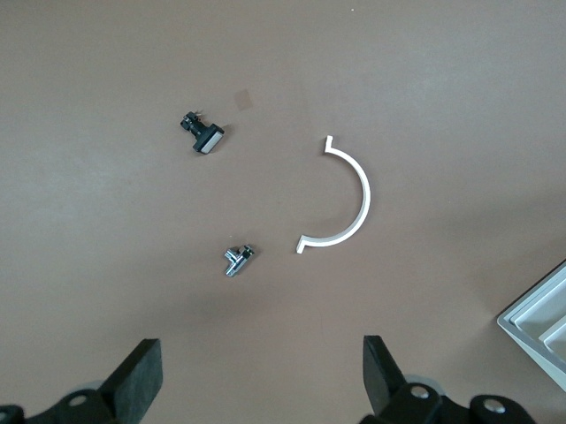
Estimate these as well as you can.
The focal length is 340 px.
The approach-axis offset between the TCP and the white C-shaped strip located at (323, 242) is 40.0 centimeters.
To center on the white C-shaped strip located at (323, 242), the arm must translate right.
